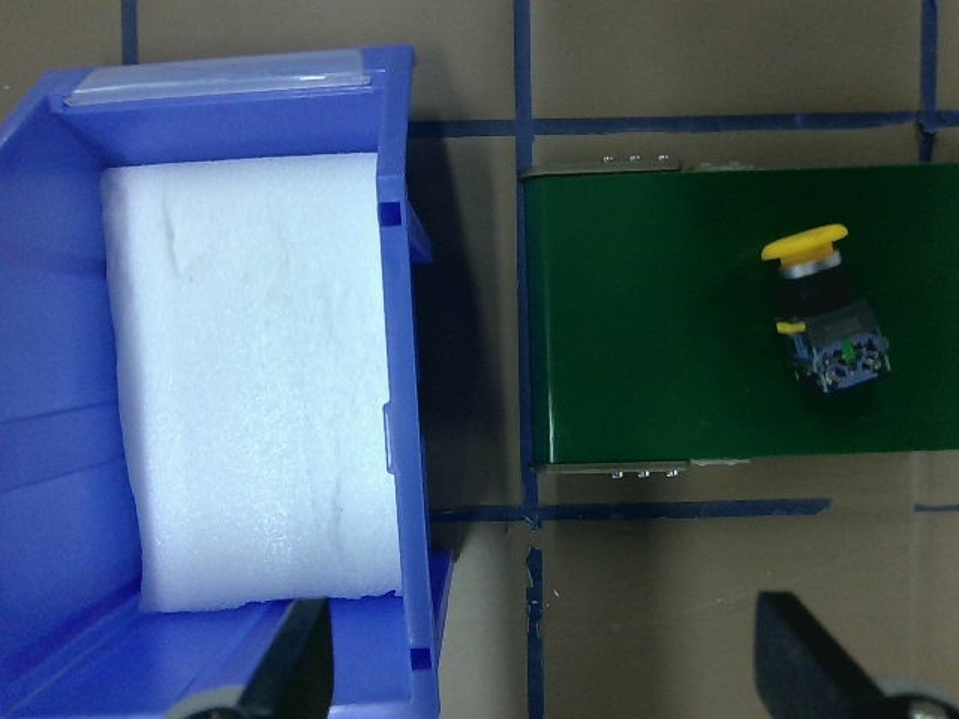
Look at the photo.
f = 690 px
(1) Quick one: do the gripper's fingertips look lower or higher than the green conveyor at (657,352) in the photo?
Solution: lower
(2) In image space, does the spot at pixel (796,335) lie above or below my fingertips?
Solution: above
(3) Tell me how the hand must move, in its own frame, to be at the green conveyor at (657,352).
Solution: 2.9 inches to the right / 1.6 inches up / 7.8 inches forward
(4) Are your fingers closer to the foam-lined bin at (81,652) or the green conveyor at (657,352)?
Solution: green conveyor
